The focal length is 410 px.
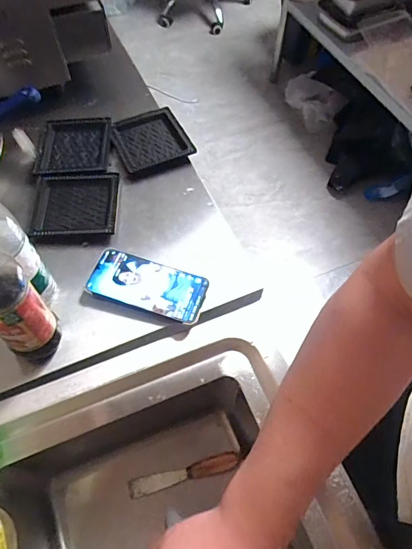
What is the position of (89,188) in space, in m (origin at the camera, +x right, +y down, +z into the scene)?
(-0.201, -0.148, 0.698)

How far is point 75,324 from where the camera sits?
1.874ft

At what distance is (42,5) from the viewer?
733 millimetres

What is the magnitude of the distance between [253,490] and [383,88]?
5.787 ft

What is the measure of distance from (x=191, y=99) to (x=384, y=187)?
1.240 meters

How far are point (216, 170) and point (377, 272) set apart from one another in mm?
1856

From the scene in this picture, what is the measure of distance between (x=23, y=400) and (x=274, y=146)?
1998mm

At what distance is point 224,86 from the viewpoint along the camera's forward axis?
8.418ft

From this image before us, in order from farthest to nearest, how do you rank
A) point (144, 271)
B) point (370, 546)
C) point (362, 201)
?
point (362, 201) > point (144, 271) > point (370, 546)

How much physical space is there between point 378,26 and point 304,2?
1.493 feet

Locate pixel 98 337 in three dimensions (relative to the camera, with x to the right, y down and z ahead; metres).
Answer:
(-0.151, 0.089, 0.570)

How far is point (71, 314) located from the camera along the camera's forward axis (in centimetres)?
57.4

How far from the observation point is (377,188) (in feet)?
6.585

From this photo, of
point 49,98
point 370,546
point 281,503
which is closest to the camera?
point 281,503

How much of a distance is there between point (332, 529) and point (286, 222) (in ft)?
5.042

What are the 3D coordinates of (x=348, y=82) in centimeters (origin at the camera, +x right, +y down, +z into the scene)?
(80.4, -108.1, 228.3)

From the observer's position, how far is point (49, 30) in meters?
0.771

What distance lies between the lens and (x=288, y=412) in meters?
0.330

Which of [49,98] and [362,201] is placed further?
[362,201]

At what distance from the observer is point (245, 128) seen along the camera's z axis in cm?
230.3

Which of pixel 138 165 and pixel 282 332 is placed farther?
pixel 282 332

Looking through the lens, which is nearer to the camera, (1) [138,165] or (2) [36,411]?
(2) [36,411]

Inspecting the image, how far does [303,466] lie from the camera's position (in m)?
0.310
